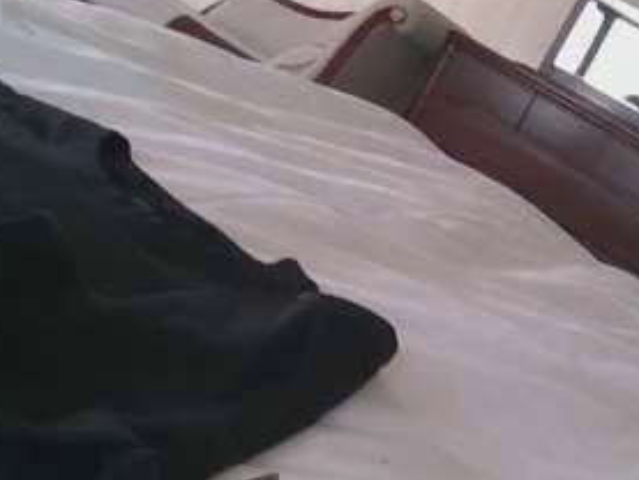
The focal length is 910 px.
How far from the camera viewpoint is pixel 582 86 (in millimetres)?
3490

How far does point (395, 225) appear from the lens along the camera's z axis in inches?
34.60

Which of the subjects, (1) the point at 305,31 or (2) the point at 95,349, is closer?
(2) the point at 95,349

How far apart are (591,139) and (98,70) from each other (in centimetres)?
247.2

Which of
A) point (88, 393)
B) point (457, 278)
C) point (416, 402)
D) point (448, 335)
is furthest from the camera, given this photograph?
point (457, 278)

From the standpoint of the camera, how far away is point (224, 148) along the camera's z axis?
82.0 centimetres

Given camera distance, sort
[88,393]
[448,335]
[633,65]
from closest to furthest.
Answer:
[88,393] → [448,335] → [633,65]

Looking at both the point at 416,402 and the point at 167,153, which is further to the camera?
the point at 167,153

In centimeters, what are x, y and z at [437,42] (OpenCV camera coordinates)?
(43.1, -71.3, 328.4)

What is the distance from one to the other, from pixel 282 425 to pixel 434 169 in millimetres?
981

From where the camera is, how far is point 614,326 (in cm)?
100.0

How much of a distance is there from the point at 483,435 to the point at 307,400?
0.141m

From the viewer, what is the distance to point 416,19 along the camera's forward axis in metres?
3.120

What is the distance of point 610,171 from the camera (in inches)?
118.36

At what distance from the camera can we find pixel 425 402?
0.535 m

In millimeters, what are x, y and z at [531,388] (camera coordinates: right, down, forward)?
(152, 107, 632)

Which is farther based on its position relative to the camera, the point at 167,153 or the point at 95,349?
the point at 167,153

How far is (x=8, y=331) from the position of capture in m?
0.374

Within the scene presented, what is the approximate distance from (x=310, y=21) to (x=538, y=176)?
134.2 cm

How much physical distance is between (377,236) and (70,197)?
330 mm

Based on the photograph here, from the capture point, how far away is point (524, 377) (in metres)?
0.641

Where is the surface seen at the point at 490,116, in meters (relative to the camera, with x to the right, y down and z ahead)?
(0.614, -0.441, 3.210)

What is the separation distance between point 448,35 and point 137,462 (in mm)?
3126
